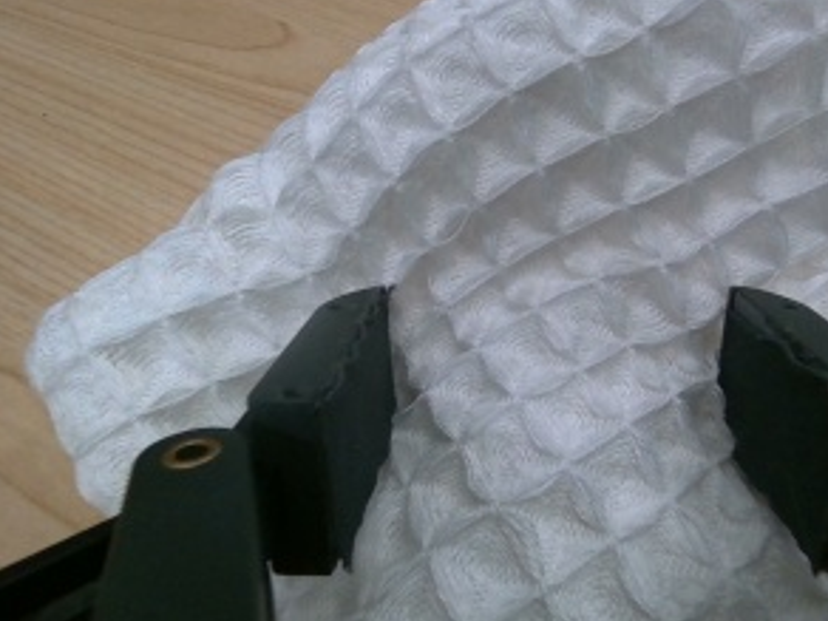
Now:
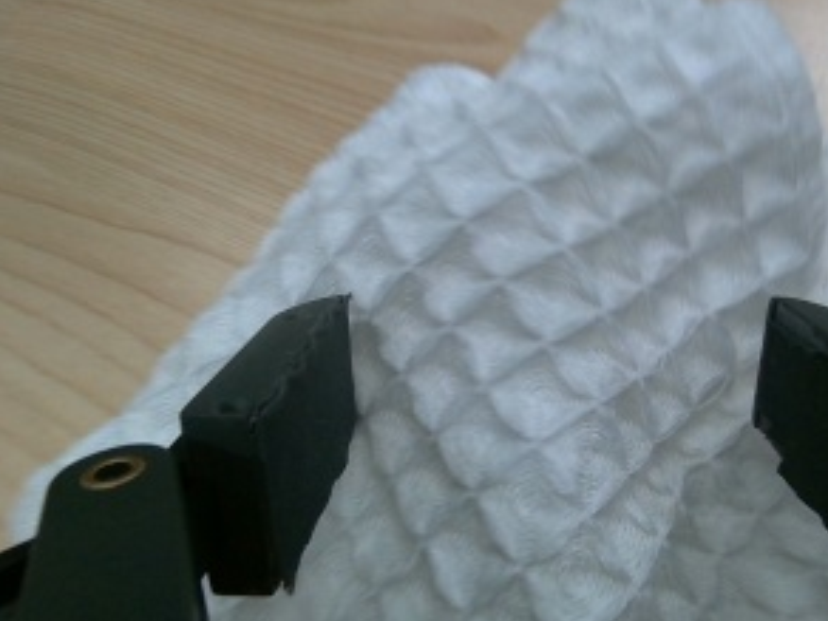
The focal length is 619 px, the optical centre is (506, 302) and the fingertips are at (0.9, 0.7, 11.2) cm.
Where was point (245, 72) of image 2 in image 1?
[147, 141]
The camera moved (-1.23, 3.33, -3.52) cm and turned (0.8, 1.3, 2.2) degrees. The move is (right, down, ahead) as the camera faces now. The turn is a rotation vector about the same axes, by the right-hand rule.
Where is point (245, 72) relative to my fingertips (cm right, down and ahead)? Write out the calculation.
Match in image 1: (147, 141)
Lens distortion: small
With the camera's turn undone = (147, 141) rotated by (-0.8, -1.3, -2.2) degrees = (123, 162)
Disparity in x = 123 − 245 = -122 px
Pixels from centre = 123 − 506 = -383 px
Depth = (focal length × move right − pixels from centre × move ahead) ÷ disparity = (619 × (-1.23) − (-383) × (-3.52)) ÷ (-122) = (-761.37 − 1348.16) ÷ (-122) = -2109.53 ÷ (-122) = 17.3 cm
Right of the camera = (x − centre x) × depth ÷ focal length = (245 − 506) × 17.3 ÷ 619 = -7.3 cm
Down from the camera = (y − centre y) × depth ÷ focal length = (72 − 302) × 17.3 ÷ 619 = -6.4 cm
From the fingertips = (right, down, depth) − fingertips = (-7.3, -6.4, 17.3) − (0.9, 0.7, 11.2) = (-8.2, -7.1, 6.1) cm
Between the fingers? no
